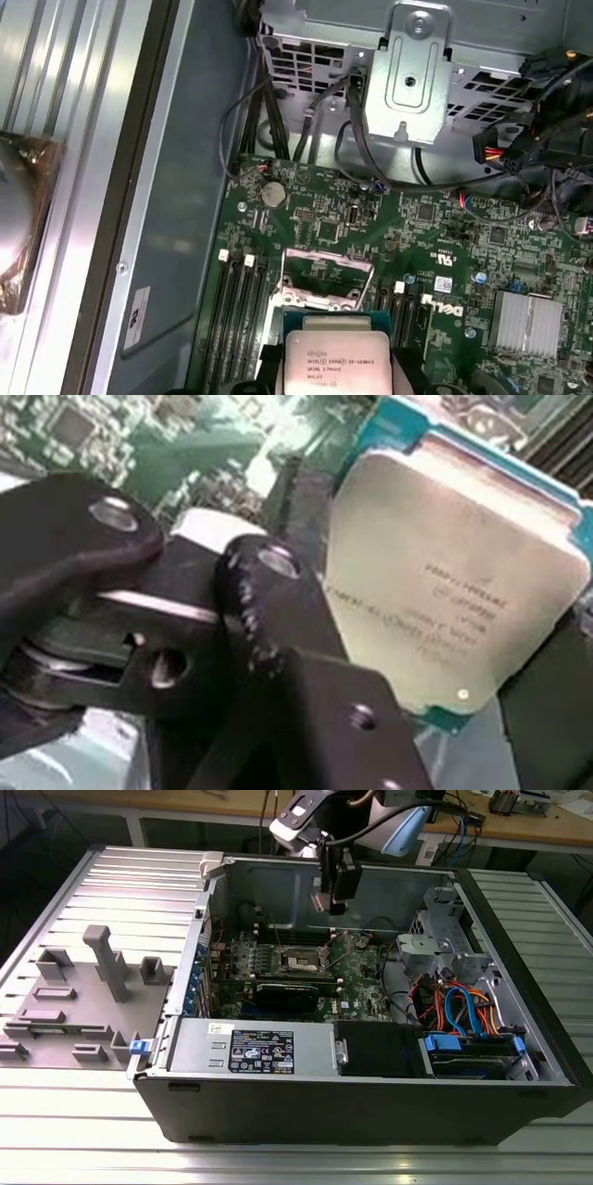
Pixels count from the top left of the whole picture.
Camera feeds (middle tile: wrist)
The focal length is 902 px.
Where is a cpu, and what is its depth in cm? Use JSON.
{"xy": [459, 577], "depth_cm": 14.4}
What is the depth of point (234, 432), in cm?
28.4
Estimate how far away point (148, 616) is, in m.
0.10
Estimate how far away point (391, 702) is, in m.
0.09
